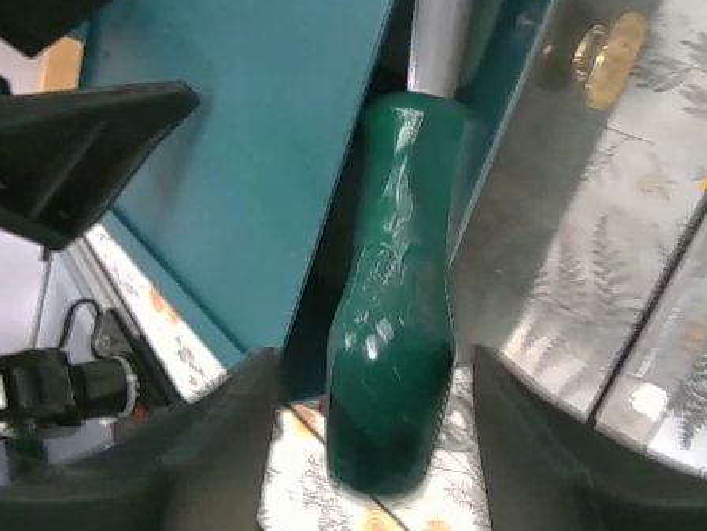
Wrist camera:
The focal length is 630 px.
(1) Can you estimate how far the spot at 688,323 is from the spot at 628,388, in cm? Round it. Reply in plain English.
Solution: As the crow flies, the spot at 628,388 to the spot at 688,323 is 4 cm.
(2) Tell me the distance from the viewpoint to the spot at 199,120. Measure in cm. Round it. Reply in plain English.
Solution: The camera sees the spot at 199,120 at a depth of 28 cm.
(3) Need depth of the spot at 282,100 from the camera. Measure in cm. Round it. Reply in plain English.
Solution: From where the picture was taken, the spot at 282,100 is about 23 cm away.
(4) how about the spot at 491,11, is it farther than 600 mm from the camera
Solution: no
